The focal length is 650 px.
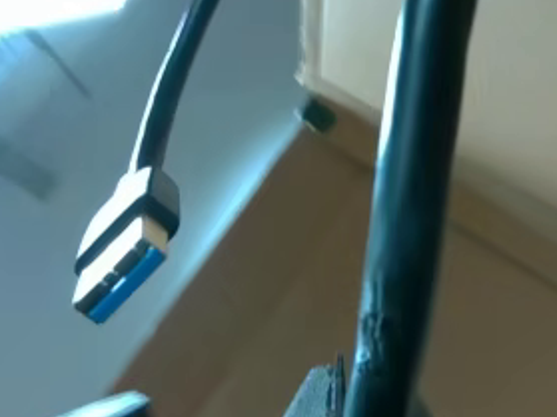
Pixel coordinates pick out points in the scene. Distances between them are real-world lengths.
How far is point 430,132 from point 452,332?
3.075ft

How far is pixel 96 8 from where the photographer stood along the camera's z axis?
7.372 feet

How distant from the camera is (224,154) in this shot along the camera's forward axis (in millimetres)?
2565

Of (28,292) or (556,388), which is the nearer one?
(556,388)

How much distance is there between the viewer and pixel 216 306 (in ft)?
3.255

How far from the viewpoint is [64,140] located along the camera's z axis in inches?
102.56

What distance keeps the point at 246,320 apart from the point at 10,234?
1.812 meters

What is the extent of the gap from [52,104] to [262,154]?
84.0cm

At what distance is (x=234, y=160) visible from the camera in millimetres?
2556

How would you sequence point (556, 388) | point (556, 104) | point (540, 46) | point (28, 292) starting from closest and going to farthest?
1. point (540, 46)
2. point (556, 104)
3. point (556, 388)
4. point (28, 292)

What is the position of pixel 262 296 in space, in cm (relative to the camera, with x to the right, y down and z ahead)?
(-2.0, 13.0, 99.3)

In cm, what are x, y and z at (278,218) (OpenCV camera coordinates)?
(0.4, 1.4, 102.6)

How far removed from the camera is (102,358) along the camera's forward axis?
2426mm

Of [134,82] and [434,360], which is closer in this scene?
[434,360]

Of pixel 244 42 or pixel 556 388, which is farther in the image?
pixel 244 42

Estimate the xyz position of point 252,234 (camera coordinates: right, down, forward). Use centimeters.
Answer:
(-3.6, 3.9, 102.1)

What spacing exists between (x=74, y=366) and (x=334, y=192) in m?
1.696

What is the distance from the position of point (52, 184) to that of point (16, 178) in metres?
0.129

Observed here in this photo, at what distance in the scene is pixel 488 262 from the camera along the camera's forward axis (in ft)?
3.201

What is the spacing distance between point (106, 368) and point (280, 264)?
160.7cm

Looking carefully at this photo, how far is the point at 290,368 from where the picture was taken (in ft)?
3.140

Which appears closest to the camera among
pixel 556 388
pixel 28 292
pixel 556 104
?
pixel 556 104

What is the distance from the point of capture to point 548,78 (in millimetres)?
729
